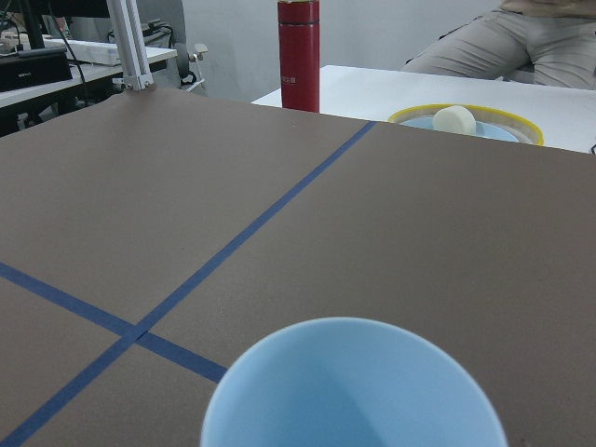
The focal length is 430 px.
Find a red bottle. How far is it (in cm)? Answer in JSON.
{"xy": [300, 54], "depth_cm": 65.3}
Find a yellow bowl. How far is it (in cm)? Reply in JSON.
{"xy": [514, 124], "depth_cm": 66.3}
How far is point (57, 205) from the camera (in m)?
0.394
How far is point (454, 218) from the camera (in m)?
0.355
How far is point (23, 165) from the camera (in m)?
0.473
